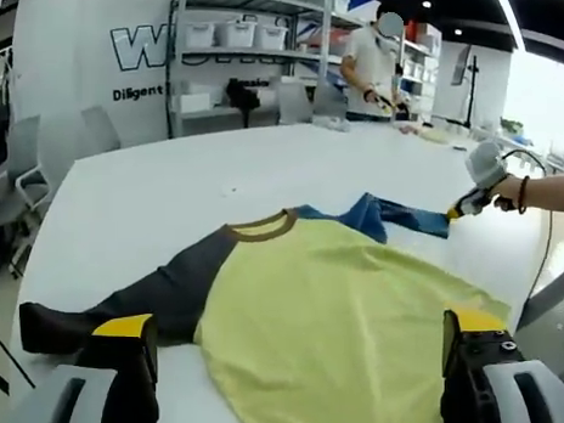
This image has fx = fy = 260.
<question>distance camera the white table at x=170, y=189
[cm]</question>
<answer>About 57.3 centimetres.</answer>
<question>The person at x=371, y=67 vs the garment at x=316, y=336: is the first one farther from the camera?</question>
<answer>Yes.</answer>
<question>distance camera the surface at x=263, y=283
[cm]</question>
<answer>About 32.8 centimetres.</answer>
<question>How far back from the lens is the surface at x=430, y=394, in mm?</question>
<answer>About 179 millimetres.</answer>
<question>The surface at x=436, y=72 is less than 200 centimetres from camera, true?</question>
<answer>No.</answer>
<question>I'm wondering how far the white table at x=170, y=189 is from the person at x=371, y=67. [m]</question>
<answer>About 1.517 metres.</answer>
